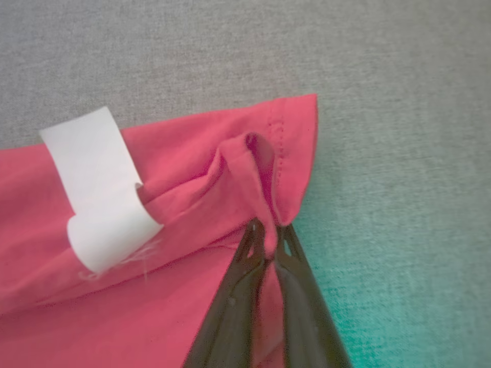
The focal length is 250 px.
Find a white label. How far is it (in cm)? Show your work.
Location: (96, 189)
Endpoints: (69, 202), (137, 172)
Apparent span = √((137 − 69)² + (202 − 172)²) = 74 px
Actual span ≈ 2.7 cm
Depth = focal length × actual span ÷ apparent span = 250 × 2.7 ÷ 74 = 9.1 cm
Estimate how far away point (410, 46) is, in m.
0.126
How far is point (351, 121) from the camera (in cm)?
11.7
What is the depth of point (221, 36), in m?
0.129
